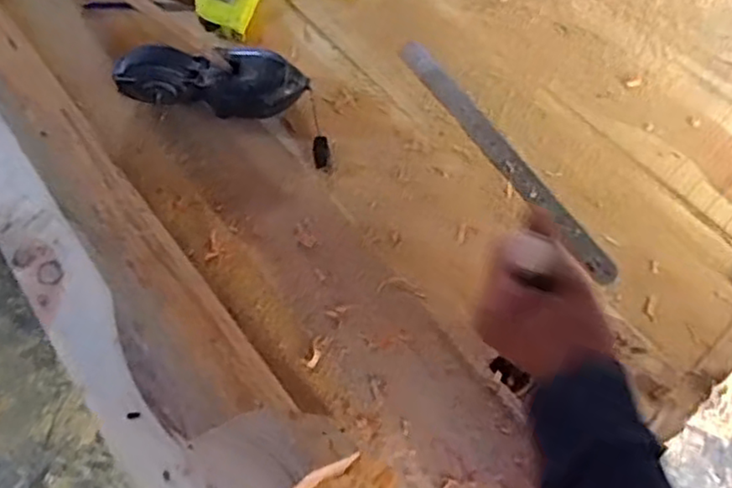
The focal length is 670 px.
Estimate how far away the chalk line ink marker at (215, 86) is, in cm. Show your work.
Edges: (113, 80), (309, 85)
Real size across the line of sight ≈ 20.4 cm
Apparent size = √((309 - 113)² + (85 - 80)²) = 196 px
Distance = focal length × real size / apparent size = 670 × 20.4 / 196 = 69.7 cm
